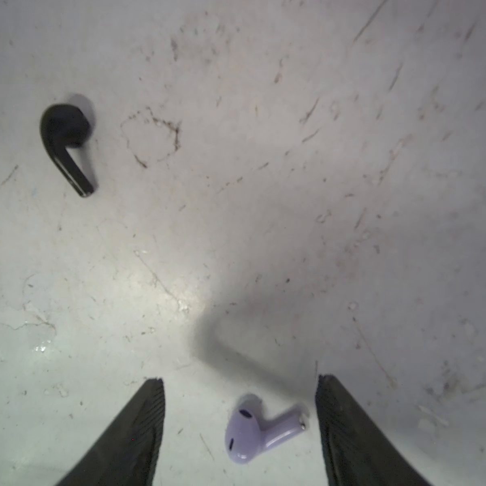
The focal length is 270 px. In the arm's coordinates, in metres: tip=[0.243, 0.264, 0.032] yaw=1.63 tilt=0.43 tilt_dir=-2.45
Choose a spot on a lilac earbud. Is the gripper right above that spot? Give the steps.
Lilac earbud: pixel (257, 429)
Going straight down, the gripper lands at: (244, 364)
Offset right in the picture ≈ 0.006 m
Offset up in the picture ≈ -0.024 m
Picture right, in the arm's axes = (cos(yaw), sin(yaw)) = (cos(1.63), sin(1.63)) = (-0.059, 0.998)
Picture up, in the arm's axes = (-sin(yaw), cos(yaw)) = (-0.998, -0.059)
Move = offset right × picture right + offset up × picture up = 0.006 × (-0.059, 0.998) + (-0.024) × (-0.998, -0.059) = (0.024, 0.007) m
Target = tip + move = (0.243, 0.264) + (0.024, 0.007) = (0.267, 0.271) m
Length of the move = √(0.024² + 0.007²) = 0.025 m
Lined up (within 0.02 m)? 0.025 ≥ 0.02, so no
